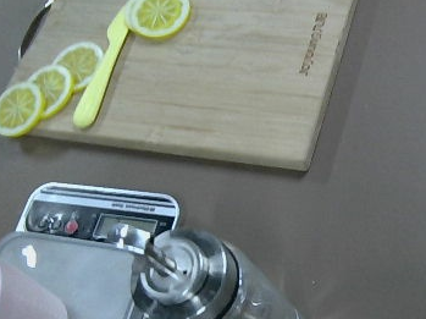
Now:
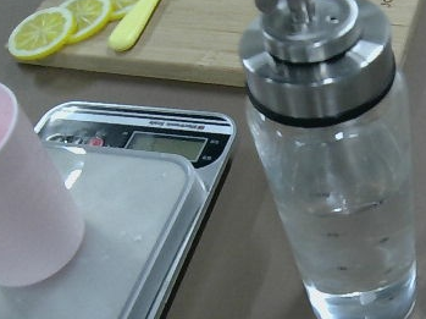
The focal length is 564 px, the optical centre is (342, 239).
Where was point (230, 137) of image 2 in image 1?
[174, 219]
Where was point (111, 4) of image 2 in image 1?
[72, 76]
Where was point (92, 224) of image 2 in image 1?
[73, 312]
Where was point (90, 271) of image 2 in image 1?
out of view
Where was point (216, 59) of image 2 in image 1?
[163, 135]
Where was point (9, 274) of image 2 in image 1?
out of view
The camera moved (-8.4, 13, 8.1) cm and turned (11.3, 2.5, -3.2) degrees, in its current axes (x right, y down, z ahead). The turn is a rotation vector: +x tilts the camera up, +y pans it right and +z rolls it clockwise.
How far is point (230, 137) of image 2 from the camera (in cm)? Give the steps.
Same point in image 1: (174, 219)
Lens distortion: small
Without the rotation = (174, 219) rotated by (-11.3, -2.5, 3.2) degrees = (143, 321)
Disparity in y = 321 − 137 = 184 px
Pixels from centre = 321 − 239 = 82 px
Depth = (focal length × move down − pixels from centre × move ahead) ÷ disparity = (564 × 13 − 82 × 8.1) ÷ 184 = (7332 − 664.2) ÷ 184 = 6667.8 ÷ 184 = 36.2 cm
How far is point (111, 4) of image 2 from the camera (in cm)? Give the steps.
Same point in image 1: (72, 76)
Lens distortion: small
Without the rotation = (72, 76) rotated by (-11.3, -2.5, 3.2) degrees = (59, 174)
Disparity in y = 174 − 4 = 170 px
Pixels from centre = 174 − 239 = -65 px
Depth = (focal length × move down − pixels from centre × move ahead) ÷ disparity = (564 × 13 − (-65) × 8.1) ÷ 170 = (7332 − (-526.5)) ÷ 170 = 7858.5 ÷ 170 = 46.2 cm
